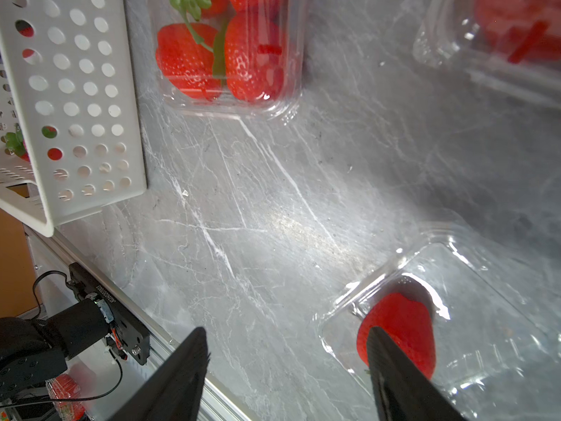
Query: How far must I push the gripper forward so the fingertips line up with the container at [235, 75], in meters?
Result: 0.070 m
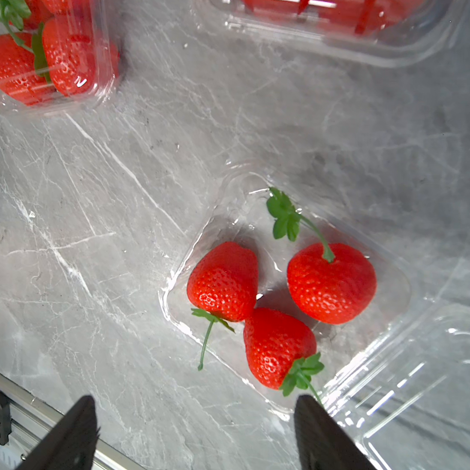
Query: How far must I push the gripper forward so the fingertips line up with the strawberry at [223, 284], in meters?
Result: 0.070 m
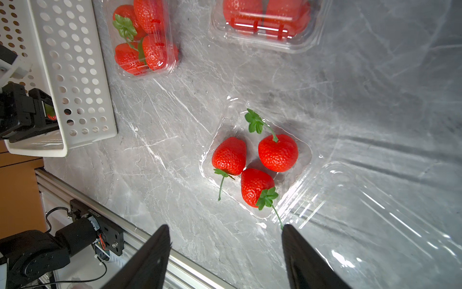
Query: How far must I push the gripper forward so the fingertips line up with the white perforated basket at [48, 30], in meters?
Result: 0.191 m
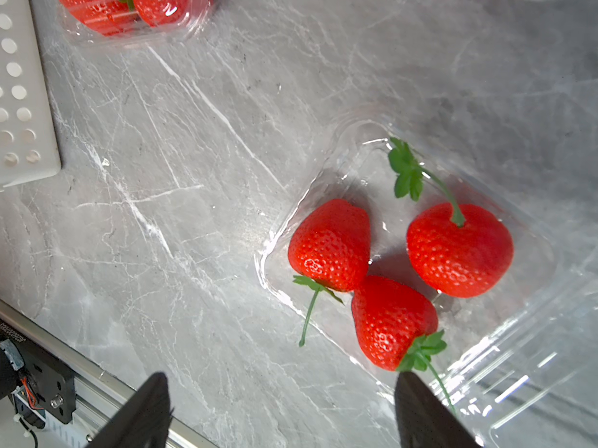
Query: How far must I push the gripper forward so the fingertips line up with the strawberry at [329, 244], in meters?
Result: 0.068 m
